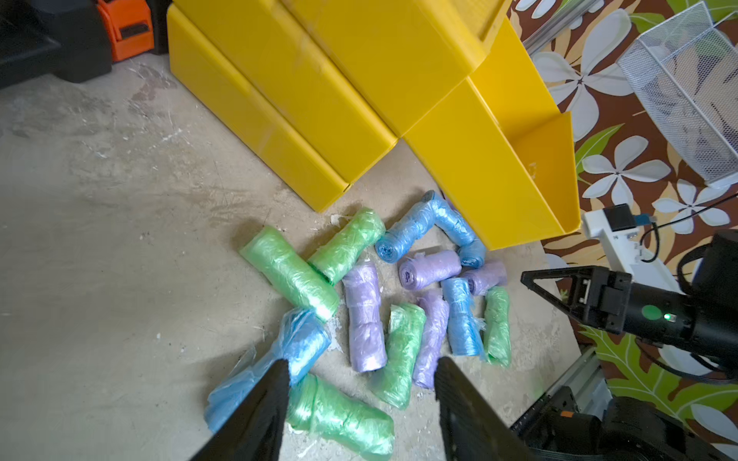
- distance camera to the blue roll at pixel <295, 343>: 22.4 cm
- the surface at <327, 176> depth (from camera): 25.3 cm
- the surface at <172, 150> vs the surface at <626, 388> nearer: the surface at <172, 150>
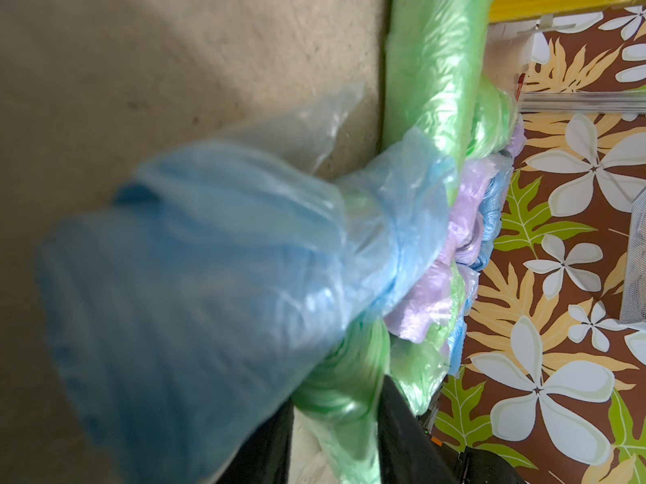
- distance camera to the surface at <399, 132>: 10.0 cm
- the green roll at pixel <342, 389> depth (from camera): 7.8 cm
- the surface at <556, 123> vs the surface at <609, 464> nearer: the surface at <609, 464>
